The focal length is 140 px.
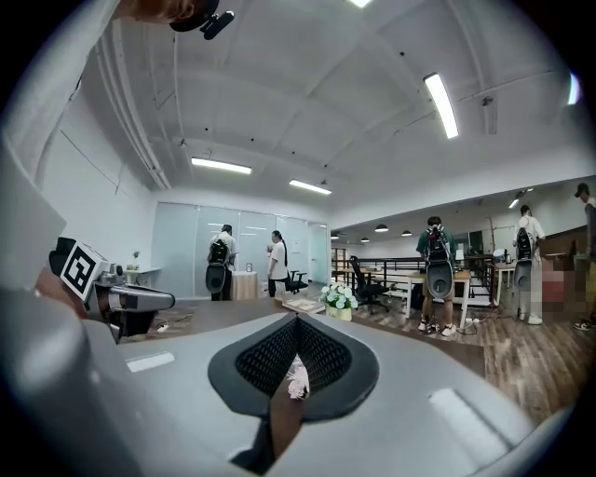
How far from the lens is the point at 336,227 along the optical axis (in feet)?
15.810

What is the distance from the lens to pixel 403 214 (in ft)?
9.758

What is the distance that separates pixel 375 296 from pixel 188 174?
17.419ft

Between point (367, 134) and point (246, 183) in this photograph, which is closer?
point (367, 134)

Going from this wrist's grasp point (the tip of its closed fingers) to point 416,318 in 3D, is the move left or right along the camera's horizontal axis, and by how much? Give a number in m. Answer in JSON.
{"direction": "right", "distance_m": 1.967}

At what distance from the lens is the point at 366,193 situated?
3.784 metres

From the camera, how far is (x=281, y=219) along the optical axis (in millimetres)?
4146

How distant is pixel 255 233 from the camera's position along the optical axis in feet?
12.109

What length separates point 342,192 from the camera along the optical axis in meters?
4.594

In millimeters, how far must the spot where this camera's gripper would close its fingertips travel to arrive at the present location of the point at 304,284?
3216

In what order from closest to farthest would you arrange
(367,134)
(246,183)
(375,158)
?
(367,134) → (375,158) → (246,183)

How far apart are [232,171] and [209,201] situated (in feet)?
3.575

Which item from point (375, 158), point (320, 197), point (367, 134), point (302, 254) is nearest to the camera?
point (367, 134)

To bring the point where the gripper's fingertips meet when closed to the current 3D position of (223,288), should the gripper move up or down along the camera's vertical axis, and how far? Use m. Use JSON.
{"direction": "down", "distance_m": 0.783}

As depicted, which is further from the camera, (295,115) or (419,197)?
(419,197)

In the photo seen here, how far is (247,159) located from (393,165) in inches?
148.53

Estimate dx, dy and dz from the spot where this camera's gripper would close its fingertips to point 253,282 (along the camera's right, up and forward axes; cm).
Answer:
(-88.7, -77.6, 258.2)

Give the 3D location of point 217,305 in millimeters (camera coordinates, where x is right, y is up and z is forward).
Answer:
(-520, -409, 787)

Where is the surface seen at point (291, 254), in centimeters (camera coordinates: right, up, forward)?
(-22.0, -39.9, 416.1)

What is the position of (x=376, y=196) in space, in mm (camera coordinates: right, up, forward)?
(2165, 1256, 3497)

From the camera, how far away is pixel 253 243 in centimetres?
363.4

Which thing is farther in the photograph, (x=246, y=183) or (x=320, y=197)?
(x=320, y=197)

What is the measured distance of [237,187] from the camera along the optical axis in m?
3.561

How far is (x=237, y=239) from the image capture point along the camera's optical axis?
342.3cm

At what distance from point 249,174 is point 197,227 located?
203.9 cm

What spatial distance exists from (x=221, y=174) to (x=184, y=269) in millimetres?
2621

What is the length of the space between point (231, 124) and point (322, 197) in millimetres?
3741
